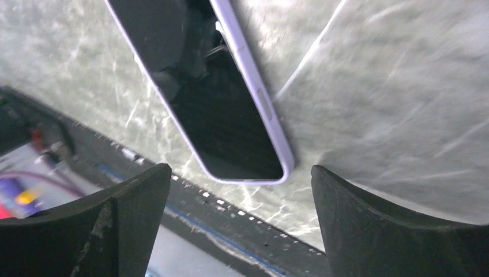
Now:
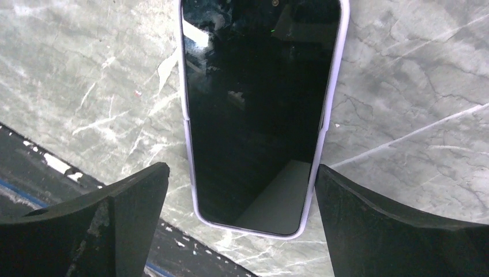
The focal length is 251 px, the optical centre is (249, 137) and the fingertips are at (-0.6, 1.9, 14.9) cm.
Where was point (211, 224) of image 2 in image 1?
[222, 180]
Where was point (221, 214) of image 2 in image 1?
[224, 169]
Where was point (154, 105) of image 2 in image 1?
[147, 87]
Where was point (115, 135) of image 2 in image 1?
[142, 121]
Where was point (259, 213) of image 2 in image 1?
[247, 161]
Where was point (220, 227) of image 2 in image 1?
[231, 182]
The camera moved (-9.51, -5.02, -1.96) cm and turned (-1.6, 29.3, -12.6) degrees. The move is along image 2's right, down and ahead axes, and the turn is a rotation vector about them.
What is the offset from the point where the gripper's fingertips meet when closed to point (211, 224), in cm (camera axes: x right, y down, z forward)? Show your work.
Match in image 1: (222, 180)
Lens distortion: small
Without the rotation = (222, 180) rotated by (1.6, -29.3, 12.6) degrees = (61, 157)
Parallax in x = 61 - 211 = -150 px
Pixels from centre = 61 - 249 = -188 px
Depth = (focal length * move right - pixels from centre * move ahead) / parallax = (251 * (-9.51) - (-188) * (-1.96)) / (-150) = (-2387.01 - 368.48) / (-150) = -2755.49 / (-150) = 18.4 cm
Right of the camera = (x - centre x) * depth / focal length = (211 - 249) * 18.4 / 251 = -2.8 cm
Down from the camera = (y - centre y) * depth / focal length = (224 - 137) * 18.4 / 251 = 6.4 cm
From the fingertips = (right, down, depth) - fingertips = (-2.8, 6.4, 18.4) - (-0.6, 1.9, 14.9) = (-2.2, 4.5, 3.5) cm
Between the fingers? no
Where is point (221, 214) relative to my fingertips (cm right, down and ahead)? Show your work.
Match in image 1: (224, 169)
Lens distortion: small
Without the rotation = (224, 169) rotated by (1.6, -29.3, 12.6) degrees = (67, 144)
Parallax in x = 67 - 221 = -154 px
Pixels from centre = 67 - 249 = -182 px
Depth = (focal length * move right - pixels from centre * move ahead) / parallax = (251 * (-9.51) - (-182) * (-1.96)) / (-154) = (-2387.01 - 356.72) / (-154) = -2743.73 / (-154) = 17.8 cm
Right of the camera = (x - centre x) * depth / focal length = (221 - 249) * 17.8 / 251 = -2.0 cm
Down from the camera = (y - centre y) * depth / focal length = (214 - 137) * 17.8 / 251 = 5.5 cm
From the fingertips = (right, down, depth) - fingertips = (-2.0, 5.5, 17.8) - (-0.6, 1.9, 14.9) = (-1.4, 3.6, 2.9) cm
Between the fingers? no
